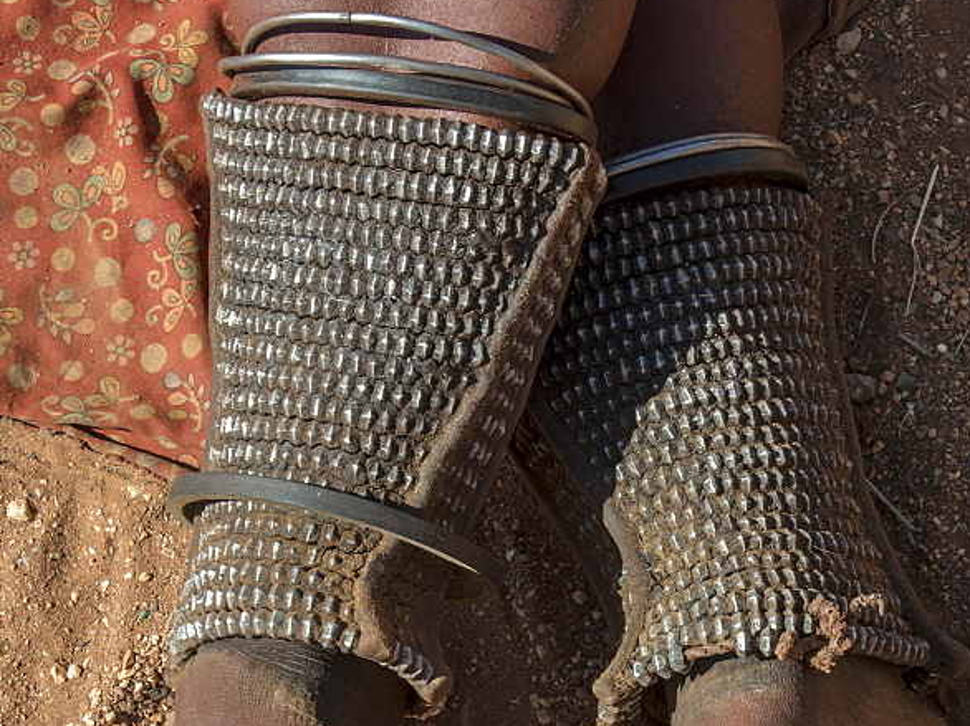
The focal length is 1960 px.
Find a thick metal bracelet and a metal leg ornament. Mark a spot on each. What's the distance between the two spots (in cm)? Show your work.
Thick metal bracelet: at (409, 73), depth ~ 61.0 cm
Metal leg ornament: at (369, 338), depth ~ 61.3 cm
Difference across the image ~ 8.3 cm
Depth difference = 61.3 - 61.0 = 0.3 cm
Total distance = sqrt(difference across the image**2 + depth difference**2) = sqrt(8.3**2 + 0.3**2) = 8.3 cm
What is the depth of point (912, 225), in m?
0.812
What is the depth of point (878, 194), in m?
0.816
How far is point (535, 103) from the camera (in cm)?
61.5
